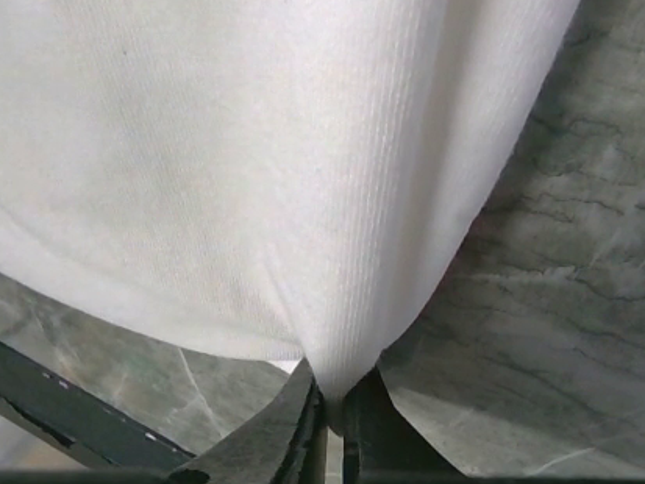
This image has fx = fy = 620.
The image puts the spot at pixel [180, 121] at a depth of one hundred ten millimetres.
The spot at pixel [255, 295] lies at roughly one hundred thirty-two millimetres from the camera.
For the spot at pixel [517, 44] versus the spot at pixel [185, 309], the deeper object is the spot at pixel [185, 309].
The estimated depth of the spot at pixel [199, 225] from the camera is one hundred twenty-six millimetres.
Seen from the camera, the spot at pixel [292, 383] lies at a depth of one hundred twenty millimetres.
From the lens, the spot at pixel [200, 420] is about two hundred thirty-eight millimetres away.
